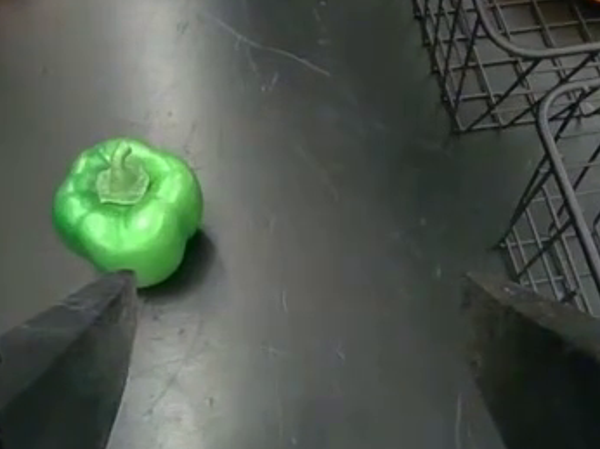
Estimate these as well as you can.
Prompt: I'm curious how wide the green pepper is. Give it in millimetres.
Response: 72

Prompt: the depth at the green pepper? Give it in millimetres.
Response: 282

